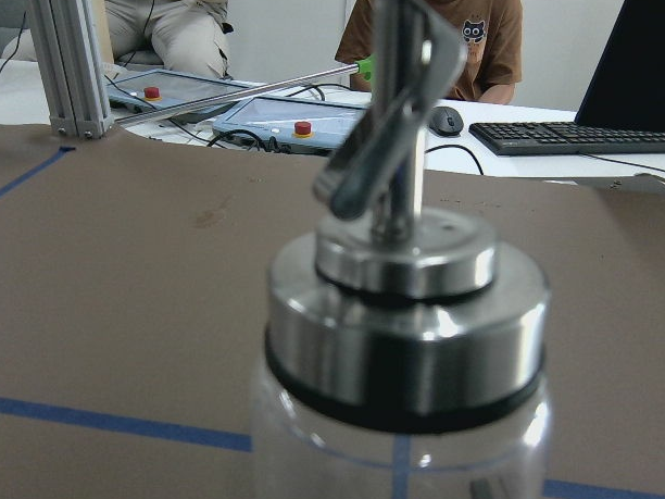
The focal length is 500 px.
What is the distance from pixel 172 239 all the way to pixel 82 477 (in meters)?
0.225

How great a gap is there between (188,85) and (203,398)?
947 mm

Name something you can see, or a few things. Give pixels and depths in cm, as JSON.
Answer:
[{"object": "bottle", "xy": [401, 350], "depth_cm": 17.9}, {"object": "keyboard", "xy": [575, 138], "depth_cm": 97.0}]

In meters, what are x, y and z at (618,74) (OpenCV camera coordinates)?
(0.352, -0.215, 0.613)

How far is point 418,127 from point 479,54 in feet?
4.713

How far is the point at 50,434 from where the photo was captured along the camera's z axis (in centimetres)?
27.0

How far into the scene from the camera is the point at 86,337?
333mm

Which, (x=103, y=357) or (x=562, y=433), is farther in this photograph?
(x=103, y=357)

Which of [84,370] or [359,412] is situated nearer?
[359,412]

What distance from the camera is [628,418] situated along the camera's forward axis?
0.984 ft

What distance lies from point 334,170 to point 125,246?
0.994ft

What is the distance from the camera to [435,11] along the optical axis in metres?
1.425

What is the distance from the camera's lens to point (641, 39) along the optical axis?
58.9cm

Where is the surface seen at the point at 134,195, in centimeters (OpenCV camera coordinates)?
(-19.8, -5.4, 50.3)

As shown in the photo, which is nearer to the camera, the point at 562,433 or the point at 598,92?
the point at 562,433

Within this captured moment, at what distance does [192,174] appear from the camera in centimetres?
54.9

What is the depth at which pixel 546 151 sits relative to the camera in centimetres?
93.6

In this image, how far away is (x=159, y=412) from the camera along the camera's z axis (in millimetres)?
286
